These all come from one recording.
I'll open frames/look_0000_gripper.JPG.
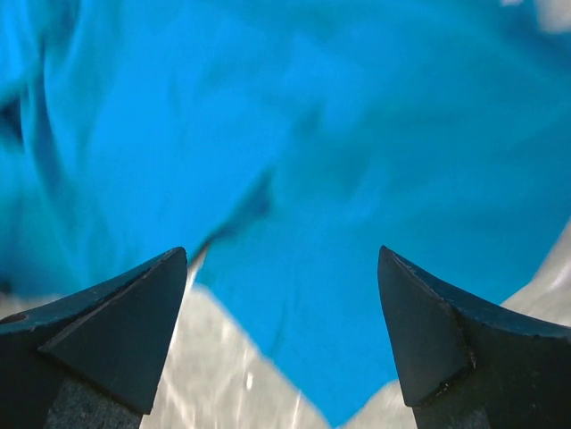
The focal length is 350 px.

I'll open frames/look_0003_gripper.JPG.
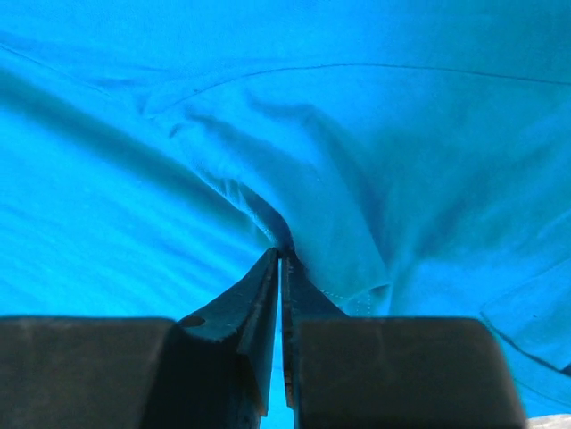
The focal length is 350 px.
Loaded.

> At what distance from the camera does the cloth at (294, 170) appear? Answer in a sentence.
The depth is 5.8 in.
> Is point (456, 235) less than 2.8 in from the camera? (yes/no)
no
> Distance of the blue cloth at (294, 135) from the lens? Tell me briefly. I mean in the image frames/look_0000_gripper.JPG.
10.1 in from the camera.
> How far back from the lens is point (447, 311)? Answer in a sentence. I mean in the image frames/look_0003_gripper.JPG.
Its depth is about 7.2 in.
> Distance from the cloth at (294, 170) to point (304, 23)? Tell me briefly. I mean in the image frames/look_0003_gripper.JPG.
Looks like 2.2 in.
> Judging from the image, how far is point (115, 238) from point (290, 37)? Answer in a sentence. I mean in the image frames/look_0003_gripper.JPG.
It's about 5.2 in.
